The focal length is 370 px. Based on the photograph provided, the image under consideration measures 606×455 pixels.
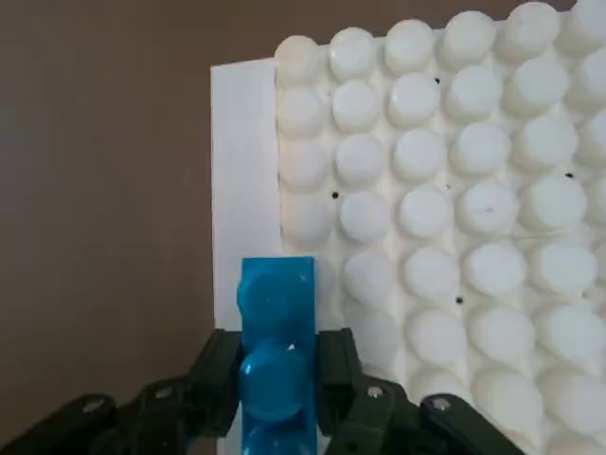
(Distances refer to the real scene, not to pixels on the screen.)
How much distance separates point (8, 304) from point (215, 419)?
0.23 metres

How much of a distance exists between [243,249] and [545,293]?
16.4 cm

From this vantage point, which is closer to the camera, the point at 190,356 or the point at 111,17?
the point at 190,356

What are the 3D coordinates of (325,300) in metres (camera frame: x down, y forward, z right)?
(0.037, 0.195, 0.010)

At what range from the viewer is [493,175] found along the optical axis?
19.4 cm

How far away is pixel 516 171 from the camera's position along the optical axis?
0.19m

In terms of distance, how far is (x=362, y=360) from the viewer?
0.18m

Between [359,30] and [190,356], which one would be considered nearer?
[359,30]

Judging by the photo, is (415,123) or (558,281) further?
(415,123)

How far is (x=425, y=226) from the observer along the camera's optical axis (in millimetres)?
187

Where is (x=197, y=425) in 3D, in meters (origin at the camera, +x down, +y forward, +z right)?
(0.056, 0.104, -0.031)

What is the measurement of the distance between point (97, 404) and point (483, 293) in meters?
0.17

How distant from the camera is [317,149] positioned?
202mm

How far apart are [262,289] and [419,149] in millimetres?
118

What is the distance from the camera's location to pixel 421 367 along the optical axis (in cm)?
18.2

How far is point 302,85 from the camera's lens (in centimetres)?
20.9

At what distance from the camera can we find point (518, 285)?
7.05 inches
